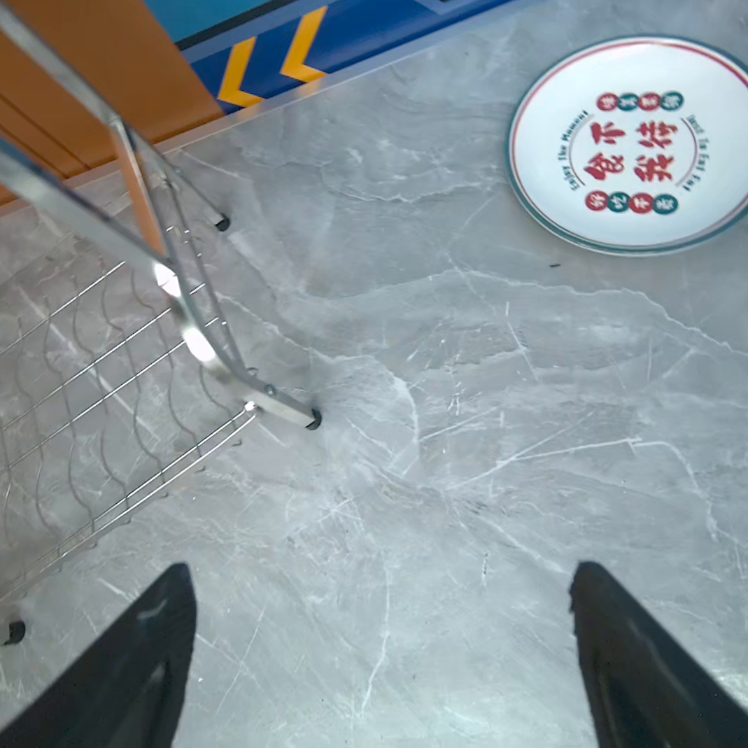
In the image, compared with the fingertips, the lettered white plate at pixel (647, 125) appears higher.
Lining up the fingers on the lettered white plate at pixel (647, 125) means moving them 230 mm to the right and 44 mm up.
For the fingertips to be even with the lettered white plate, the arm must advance 361 mm.
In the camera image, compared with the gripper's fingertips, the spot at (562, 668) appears lower.
